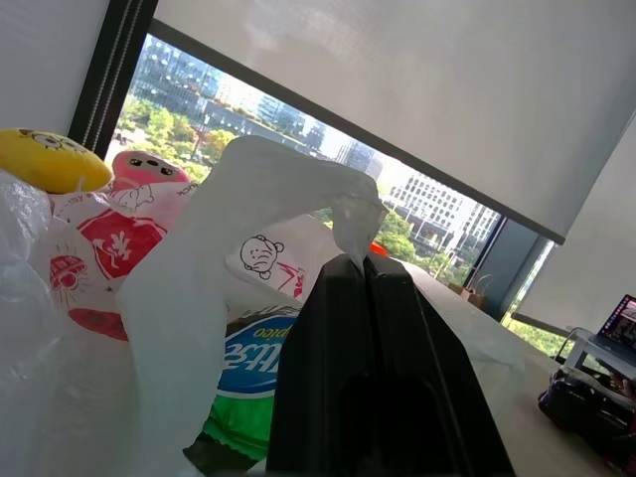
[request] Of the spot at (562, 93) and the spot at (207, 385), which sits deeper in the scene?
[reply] the spot at (562, 93)
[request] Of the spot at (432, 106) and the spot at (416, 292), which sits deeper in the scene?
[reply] the spot at (432, 106)
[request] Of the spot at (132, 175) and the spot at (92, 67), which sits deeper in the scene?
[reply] the spot at (92, 67)
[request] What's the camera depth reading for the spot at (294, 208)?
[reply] 11.2 cm
